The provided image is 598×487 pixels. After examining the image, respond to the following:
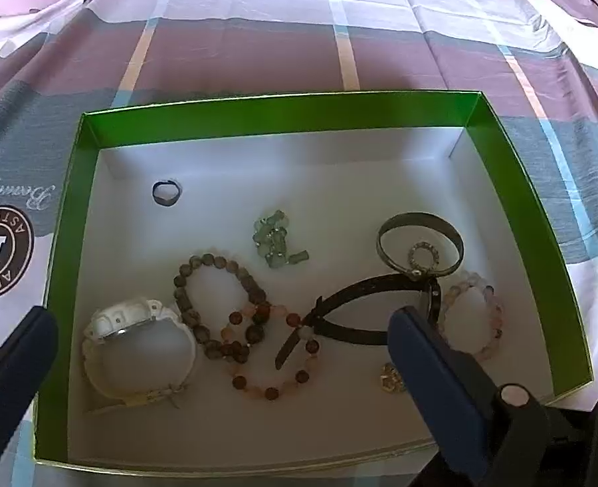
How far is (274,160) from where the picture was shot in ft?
0.936

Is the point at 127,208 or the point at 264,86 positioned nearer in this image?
the point at 127,208

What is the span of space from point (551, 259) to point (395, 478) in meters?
0.151

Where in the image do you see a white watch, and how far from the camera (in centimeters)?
(131, 346), 22.6 centimeters

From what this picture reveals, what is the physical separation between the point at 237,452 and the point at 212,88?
28.8 cm

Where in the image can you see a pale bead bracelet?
[476, 313]

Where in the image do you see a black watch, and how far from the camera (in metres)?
[354,313], 0.250 metres

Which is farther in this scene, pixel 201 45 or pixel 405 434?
pixel 201 45

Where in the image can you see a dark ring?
[167, 193]

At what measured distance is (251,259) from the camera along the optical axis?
262mm

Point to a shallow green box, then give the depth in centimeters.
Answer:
(275,110), 24.3 centimeters

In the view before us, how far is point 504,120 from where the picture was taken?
34.6 cm

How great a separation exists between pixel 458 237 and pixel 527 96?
0.224 meters

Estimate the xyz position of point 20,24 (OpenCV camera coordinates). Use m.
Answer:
(-0.297, -0.236, 0.321)

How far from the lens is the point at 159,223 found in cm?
26.7

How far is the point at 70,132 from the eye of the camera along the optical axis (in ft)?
0.978

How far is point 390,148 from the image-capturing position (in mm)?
294

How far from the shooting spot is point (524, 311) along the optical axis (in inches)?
9.20

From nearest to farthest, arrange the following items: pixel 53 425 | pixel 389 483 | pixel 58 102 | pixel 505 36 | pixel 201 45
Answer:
1. pixel 53 425
2. pixel 389 483
3. pixel 58 102
4. pixel 201 45
5. pixel 505 36

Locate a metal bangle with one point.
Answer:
(417, 236)

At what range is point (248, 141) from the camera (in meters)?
0.264

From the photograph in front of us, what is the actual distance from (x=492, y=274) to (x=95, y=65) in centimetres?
39.6

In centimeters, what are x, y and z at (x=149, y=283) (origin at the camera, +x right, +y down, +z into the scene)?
(-9.4, 2.7, 24.7)
